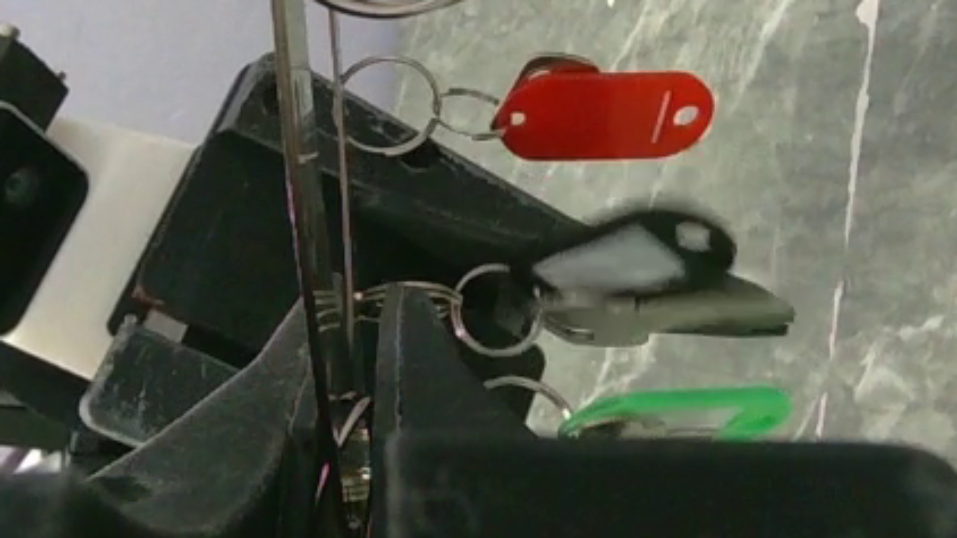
Operator: How long would the red key located at column 577, row 112 be if I held it up to a ruler?
a: 2.8 centimeters
b: 4.6 centimeters
Robot: b
Operator: Can you estimate how wide the red key located at column 577, row 112 actually is?
a: 3.1 centimeters
b: 5.0 centimeters
c: 8.0 centimeters
d: 1.9 centimeters
Robot: d
Operator: Give the depth of the red key located at column 577, row 112 relative to the camera.
a: 21.0 centimeters
b: 32.5 centimeters
Robot: a
